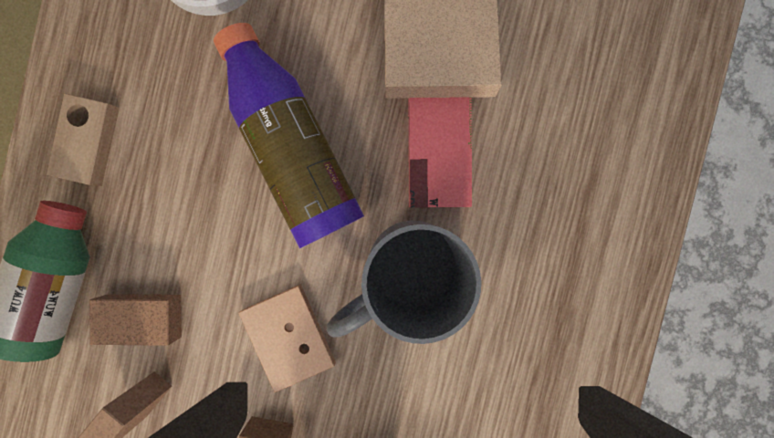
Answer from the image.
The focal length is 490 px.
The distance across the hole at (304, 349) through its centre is 0.8 cm.
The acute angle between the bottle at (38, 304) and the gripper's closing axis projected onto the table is 73 deg.
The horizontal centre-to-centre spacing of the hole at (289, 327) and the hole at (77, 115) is 22.8 cm.
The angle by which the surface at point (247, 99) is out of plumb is 73 deg.
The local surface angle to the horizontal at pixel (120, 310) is 0 deg.
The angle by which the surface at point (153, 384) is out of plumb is 0 deg.
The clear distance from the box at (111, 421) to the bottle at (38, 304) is 6.1 cm.
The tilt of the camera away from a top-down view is 1 deg.
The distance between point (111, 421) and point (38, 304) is 10.1 cm.
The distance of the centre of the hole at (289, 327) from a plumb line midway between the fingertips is 9.1 cm.
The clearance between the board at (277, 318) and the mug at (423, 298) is 3.1 cm.
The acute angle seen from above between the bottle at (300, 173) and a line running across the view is 63 deg.
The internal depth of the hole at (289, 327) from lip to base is 0.4 cm.
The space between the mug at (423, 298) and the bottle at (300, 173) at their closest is 1.9 cm.
